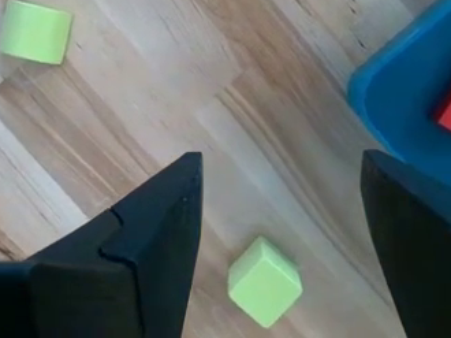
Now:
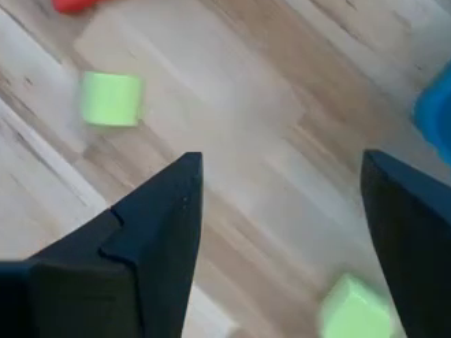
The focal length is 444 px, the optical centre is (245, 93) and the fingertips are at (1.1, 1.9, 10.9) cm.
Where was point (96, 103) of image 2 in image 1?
[18, 35]
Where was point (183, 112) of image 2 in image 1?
[113, 56]
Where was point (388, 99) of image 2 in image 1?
[324, 70]
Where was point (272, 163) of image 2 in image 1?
[200, 121]
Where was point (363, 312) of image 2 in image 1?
[273, 277]
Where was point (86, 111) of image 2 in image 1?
[6, 42]
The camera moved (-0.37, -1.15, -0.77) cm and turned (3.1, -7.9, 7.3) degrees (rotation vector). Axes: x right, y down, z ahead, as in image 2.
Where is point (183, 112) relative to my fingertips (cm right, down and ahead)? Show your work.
In image 1: (113, 56)
Lens distortion: small
Corrected for the turn = (113, 56) rotated by (-3.1, 7.9, -7.3) degrees = (175, 94)
Disparity in y = 94 - 112 = -18 px
Pixels from centre = 94 - 93 = 1 px
Depth = (focal length × move down - pixels from centre × move ahead) / disparity = (444 × (-1.15) - 1 × (-0.77)) / (-18) = (-510.6 - (-0.77)) / (-18) = -509.83 / (-18) = 28.3 cm
Right of the camera = (x - centre x) × depth / focal length = (183 - 245) × 28.3 / 444 = -4.0 cm
Down from the camera = (y - centre y) × depth / focal length = (112 - 93) × 28.3 / 444 = 1.2 cm
Offset = (right, down, depth) - fingertips = (-4.0, 1.2, 28.3) - (1.1, 1.9, 10.9) = (-5.1, -0.7, 17.4) cm
If I closed now, would that point be between the fingertips? no
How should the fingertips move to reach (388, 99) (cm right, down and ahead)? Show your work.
In image 1: (324, 70)
Lens distortion: small
Corrected for the turn = (324, 70) rotated by (-3.1, 7.9, -7.3) degrees = (387, 79)
Disparity in y = 79 - 99 = -20 px
Pixels from centre = 79 - 93 = -14 px
Depth = (focal length × move down - pixels from centre × move ahead) / disparity = (444 × (-1.15) - (-14) × (-0.77)) / (-20) = (-510.6 - 10.78) / (-20) = -521.38 / (-20) = 26.1 cm
Right of the camera = (x - centre x) × depth / focal length = (388 - 245) × 26.1 / 444 = 8.4 cm
Down from the camera = (y - centre y) × depth / focal length = (99 - 93) × 26.1 / 444 = 0.4 cm
Offset = (right, down, depth) - fingertips = (8.4, 0.4, 26.1) - (1.1, 1.9, 10.9) = (7.3, -1.5, 15.2) cm
If I closed now, would that point be between the fingertips? no
